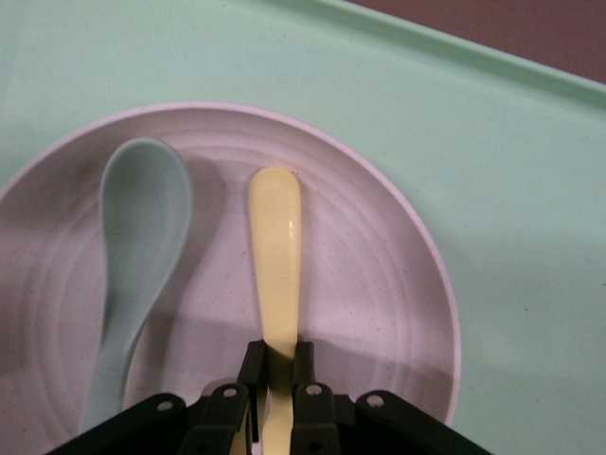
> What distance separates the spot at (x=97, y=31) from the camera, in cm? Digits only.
15.7
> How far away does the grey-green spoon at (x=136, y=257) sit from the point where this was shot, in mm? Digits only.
146
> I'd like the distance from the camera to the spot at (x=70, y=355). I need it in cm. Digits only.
15.7
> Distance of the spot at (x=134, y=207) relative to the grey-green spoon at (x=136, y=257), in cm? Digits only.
2.0
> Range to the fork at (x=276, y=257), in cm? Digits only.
14.8
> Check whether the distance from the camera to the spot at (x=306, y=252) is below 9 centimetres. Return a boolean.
False
